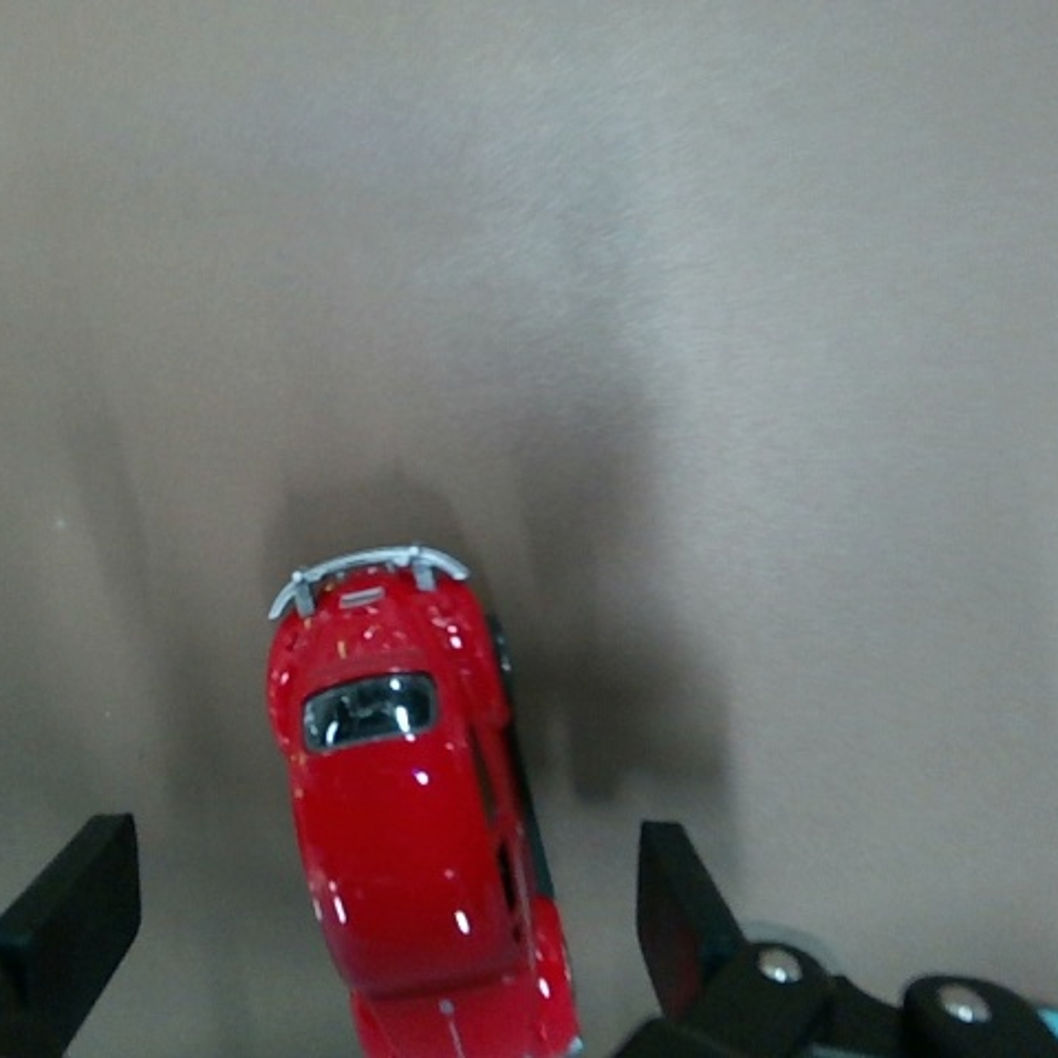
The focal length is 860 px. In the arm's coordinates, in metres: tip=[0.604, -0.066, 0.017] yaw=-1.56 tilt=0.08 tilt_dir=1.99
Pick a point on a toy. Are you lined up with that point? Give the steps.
Toy: at (406, 816)
Going straight down, the gripper lands at: (396, 842)
Error right in the picture ≈ 0.005 m
Error up in the picture ≈ 0.019 m
Picture right, in the arm's axes = (cos(yaw), sin(yaw)) = (cos(-1.56), sin(-1.56)) = (0.011, -1.000)
Picture up, in the arm's axes = (-sin(yaw), cos(yaw)) = (1.000, 0.011)
Move = error right * picture right + error up * picture up = 0.005 * (0.011, -1.000) + 0.019 * (1.000, 0.011) = (0.019, -0.005) m
Target = tip + move = (0.604, -0.066) + (0.019, -0.005) = (0.623, -0.071) m
Length of the move = sqrt(0.019^2 + (-0.005)^2) = 0.01965 m
Lined up (within 0.02 m)? 0.01965 < 0.02, so yes
